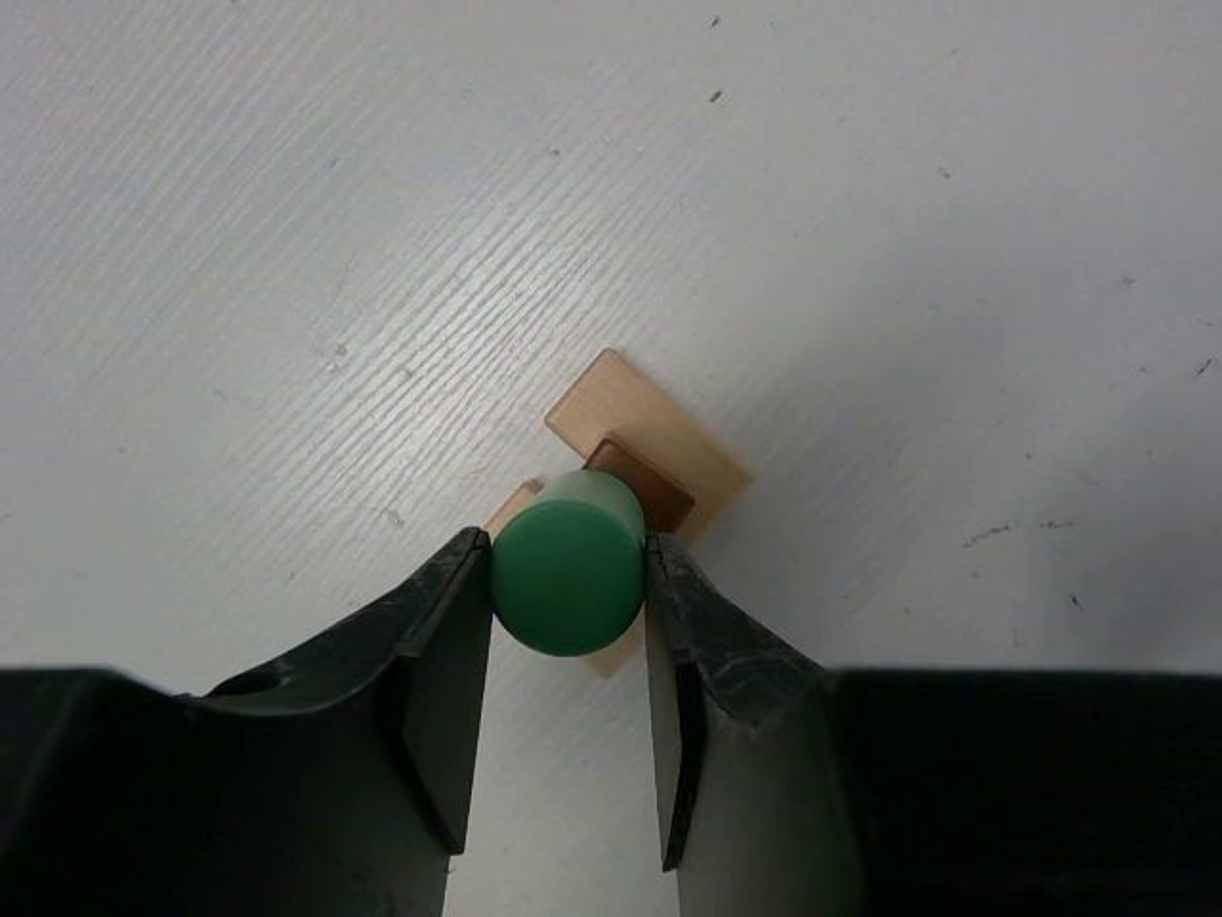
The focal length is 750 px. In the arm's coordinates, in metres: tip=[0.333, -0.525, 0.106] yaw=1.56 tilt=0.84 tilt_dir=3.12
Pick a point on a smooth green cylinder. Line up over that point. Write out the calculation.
Smooth green cylinder: pixel (569, 553)
Spot straight below the gripper: (569, 550)
Error right in the image ≈ 0.000 m
Error up in the image ≈ 0.001 m
Image right, in the arm's axes = (cos(yaw), sin(yaw)) = (cos(1.56), sin(1.56)) = (0.011, 1.000)
Image up, in the arm's axes = (-sin(yaw), cos(yaw)) = (-1.000, 0.011)
Move = error right * image right + error up * image up = 0.000 * (0.011, 1.000) + 0.001 * (-1.000, 0.011) = (-0.001, 0.000) m
Target = tip + move = (0.333, -0.525) + (-0.001, 0.000) = (0.332, -0.525) m
Distance to move = sqrt((-0.001)^2 + 0.000^2) = 0.001 m
Already lined up (within 0.02 m)? 0.001 < 0.02, so yes
